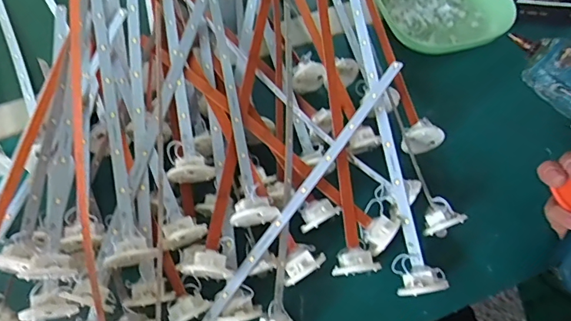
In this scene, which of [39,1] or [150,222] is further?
[39,1]

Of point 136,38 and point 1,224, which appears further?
point 136,38

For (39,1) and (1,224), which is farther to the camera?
(39,1)

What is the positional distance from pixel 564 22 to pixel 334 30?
26.2 cm

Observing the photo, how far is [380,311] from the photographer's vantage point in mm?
380

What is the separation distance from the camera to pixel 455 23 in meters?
0.517

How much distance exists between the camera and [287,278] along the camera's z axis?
36.7cm

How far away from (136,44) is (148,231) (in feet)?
0.544

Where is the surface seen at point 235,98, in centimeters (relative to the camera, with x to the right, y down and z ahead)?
(-4.4, -5.5, 39.9)

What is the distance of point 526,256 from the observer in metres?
0.399

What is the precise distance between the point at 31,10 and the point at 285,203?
0.425m

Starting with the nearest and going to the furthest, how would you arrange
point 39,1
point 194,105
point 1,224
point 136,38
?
point 1,224
point 136,38
point 194,105
point 39,1

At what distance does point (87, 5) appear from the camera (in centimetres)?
41.0

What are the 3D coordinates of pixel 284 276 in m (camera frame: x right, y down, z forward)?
(-0.001, 0.091, 0.366)

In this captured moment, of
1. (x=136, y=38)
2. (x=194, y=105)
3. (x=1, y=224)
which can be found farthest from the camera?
(x=194, y=105)

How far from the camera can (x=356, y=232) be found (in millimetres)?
386

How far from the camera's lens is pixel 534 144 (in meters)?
0.462

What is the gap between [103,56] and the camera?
15.40 inches

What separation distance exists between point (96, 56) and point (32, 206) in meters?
0.137

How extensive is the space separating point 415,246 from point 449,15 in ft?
0.943

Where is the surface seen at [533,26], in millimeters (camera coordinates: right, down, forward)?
(279, -152, 514)

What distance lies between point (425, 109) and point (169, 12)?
273 mm

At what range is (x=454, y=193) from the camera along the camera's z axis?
0.429 m
